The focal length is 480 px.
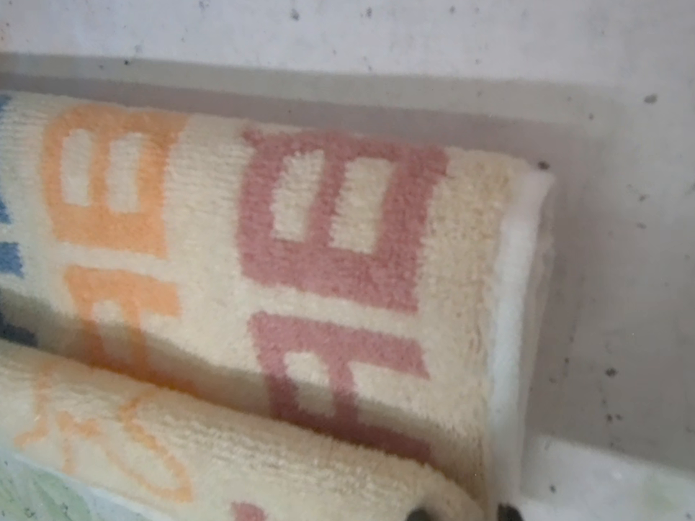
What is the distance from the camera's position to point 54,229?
14.2 centimetres

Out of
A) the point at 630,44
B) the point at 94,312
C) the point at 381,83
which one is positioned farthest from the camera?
the point at 94,312

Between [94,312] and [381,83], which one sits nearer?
[381,83]

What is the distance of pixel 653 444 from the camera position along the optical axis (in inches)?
3.63

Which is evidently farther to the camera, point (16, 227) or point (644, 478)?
point (16, 227)

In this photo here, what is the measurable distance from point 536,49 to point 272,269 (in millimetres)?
67

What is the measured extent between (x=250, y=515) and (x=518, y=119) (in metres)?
0.097

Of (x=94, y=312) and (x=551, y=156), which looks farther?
(x=94, y=312)

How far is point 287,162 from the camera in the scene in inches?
4.00

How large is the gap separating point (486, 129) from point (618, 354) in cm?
5.3

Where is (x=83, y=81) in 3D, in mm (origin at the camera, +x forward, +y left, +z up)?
(159, 71, 47)

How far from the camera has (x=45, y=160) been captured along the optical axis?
5.39 inches

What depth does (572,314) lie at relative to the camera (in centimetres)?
9.6

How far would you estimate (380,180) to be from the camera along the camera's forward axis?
91 millimetres

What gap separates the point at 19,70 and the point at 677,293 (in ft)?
0.627

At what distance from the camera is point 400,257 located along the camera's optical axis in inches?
3.50

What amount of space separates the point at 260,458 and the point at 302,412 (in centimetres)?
1.3

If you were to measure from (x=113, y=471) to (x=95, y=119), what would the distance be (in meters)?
0.078

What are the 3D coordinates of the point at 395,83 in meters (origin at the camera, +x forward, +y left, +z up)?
(0.107, -0.011, 0.036)

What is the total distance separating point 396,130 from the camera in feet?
0.359

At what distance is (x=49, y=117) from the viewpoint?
0.137m

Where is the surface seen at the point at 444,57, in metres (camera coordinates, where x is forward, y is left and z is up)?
(0.100, -0.021, 0.040)

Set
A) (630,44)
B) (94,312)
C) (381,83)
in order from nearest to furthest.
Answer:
(630,44)
(381,83)
(94,312)
